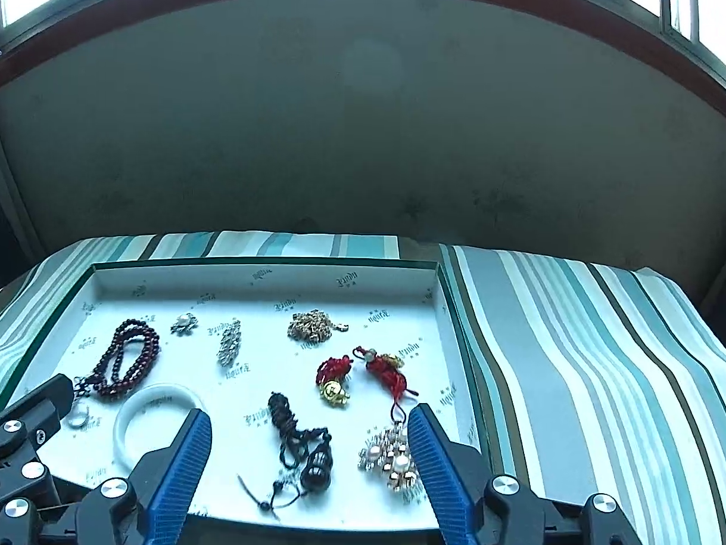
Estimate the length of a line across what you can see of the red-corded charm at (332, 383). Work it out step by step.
True span ≈ 3.0 cm
Edges: (330, 404), (335, 357)
Span in the image = √((335 − 330)² + (404 − 357)²) = 47 px
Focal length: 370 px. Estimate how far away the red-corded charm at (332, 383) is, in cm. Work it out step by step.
Depth = focal length × true span ÷ span in the image = 370 × 3.0 ÷ 47 = 23.6 cm
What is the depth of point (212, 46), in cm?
43.8
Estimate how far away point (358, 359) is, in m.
0.242
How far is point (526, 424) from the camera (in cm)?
20.6
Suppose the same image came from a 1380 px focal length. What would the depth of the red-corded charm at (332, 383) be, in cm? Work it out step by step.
Depth = focal length × true span ÷ span in the image = 1380 × 3.0 ÷ 47 = 88.1 cm
